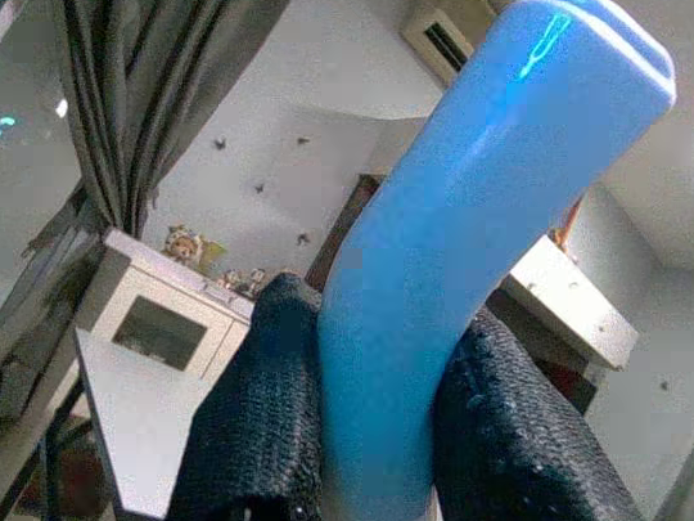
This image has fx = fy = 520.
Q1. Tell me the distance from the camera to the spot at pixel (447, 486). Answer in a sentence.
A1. That's 6.7 cm.

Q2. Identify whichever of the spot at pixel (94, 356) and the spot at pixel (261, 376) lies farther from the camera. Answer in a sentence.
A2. The spot at pixel (94, 356) is deeper.

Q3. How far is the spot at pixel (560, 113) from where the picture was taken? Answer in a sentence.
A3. The spot at pixel (560, 113) sits about 6.8 cm away.

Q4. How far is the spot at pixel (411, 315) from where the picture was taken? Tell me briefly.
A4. Estimated at 7.0 cm.

